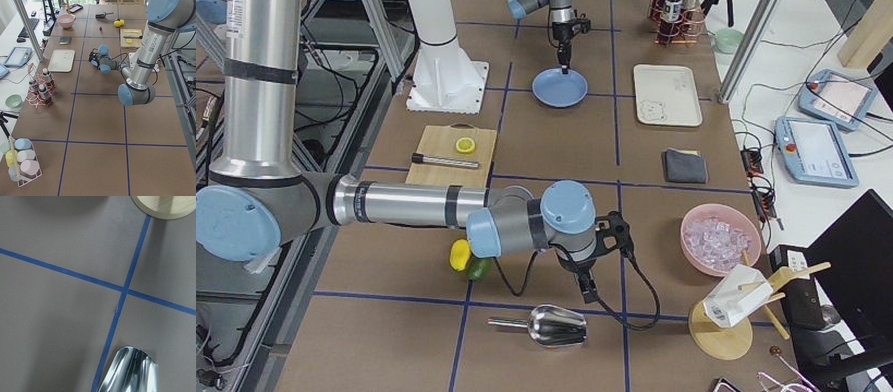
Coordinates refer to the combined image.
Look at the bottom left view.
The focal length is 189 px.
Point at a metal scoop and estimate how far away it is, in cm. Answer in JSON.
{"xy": [130, 372], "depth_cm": 31.4}
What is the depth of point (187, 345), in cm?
33.5
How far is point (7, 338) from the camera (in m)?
0.35
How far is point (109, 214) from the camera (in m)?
0.38
